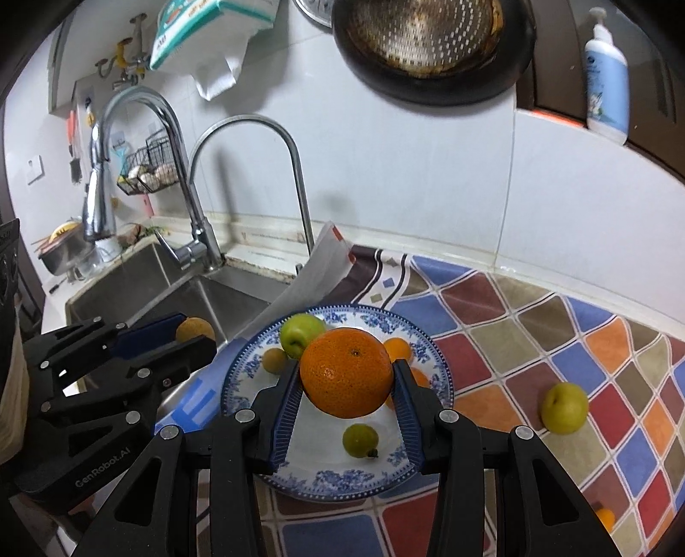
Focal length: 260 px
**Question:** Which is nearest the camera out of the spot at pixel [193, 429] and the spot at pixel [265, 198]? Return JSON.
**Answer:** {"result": "spot at pixel [193, 429]"}

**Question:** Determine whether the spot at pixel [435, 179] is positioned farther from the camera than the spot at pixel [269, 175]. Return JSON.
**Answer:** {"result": false}

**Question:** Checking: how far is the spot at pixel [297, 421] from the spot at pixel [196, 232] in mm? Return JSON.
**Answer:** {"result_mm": 405}

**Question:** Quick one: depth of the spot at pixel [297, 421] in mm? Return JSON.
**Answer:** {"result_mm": 215}

